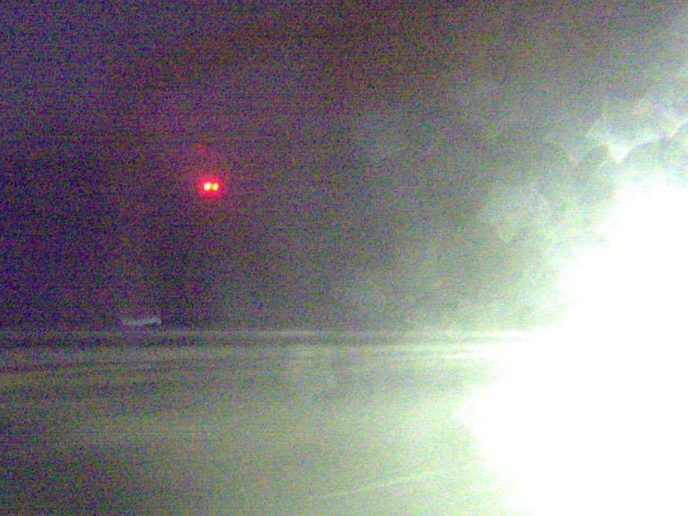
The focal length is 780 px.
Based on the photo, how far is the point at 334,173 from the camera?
1336 inches

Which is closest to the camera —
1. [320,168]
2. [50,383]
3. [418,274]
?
[50,383]

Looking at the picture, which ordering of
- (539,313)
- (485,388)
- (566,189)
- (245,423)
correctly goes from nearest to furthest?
(245,423) < (485,388) < (539,313) < (566,189)

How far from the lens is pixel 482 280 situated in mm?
39323

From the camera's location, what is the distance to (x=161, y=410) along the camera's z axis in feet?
38.6

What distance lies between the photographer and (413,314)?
36060 mm

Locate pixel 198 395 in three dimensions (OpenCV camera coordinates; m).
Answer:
(-2.72, 2.47, 14.34)

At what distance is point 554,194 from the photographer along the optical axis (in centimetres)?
5352

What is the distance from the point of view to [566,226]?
52582mm

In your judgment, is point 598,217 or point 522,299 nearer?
point 522,299

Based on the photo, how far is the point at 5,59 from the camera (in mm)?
1581

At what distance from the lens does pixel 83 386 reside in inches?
628

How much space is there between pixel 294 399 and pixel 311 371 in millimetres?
7525

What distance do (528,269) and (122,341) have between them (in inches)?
1426

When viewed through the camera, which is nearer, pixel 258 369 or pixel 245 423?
pixel 245 423

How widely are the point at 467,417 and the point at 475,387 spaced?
5.52 meters

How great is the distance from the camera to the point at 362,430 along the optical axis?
10402 mm

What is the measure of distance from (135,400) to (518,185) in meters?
36.9

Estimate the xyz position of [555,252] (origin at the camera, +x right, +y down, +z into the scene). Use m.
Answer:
(12.01, -0.21, 47.71)

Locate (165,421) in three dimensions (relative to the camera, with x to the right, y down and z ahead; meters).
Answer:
(-2.47, 2.18, 10.58)

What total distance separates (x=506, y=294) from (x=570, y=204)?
37.7 ft

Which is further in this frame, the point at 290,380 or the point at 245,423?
the point at 290,380

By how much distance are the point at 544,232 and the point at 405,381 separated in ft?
109
